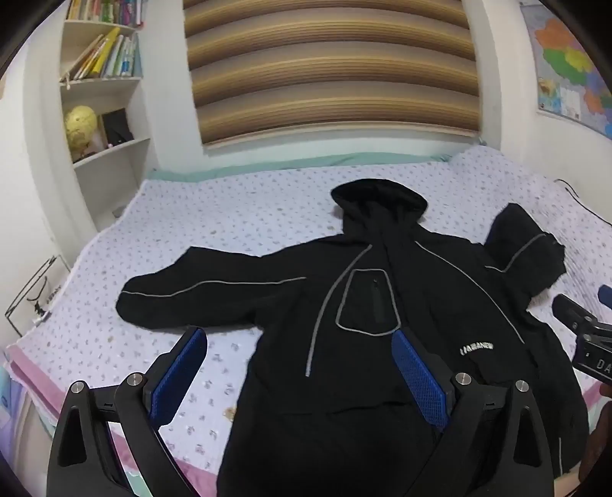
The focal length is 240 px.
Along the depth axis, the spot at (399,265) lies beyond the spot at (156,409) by 0.397 meters.
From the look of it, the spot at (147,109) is 0.855 meters from the camera.
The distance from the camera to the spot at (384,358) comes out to 0.290 meters.
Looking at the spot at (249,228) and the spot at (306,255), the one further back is the spot at (249,228).
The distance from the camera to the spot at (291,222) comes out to 0.678 meters.
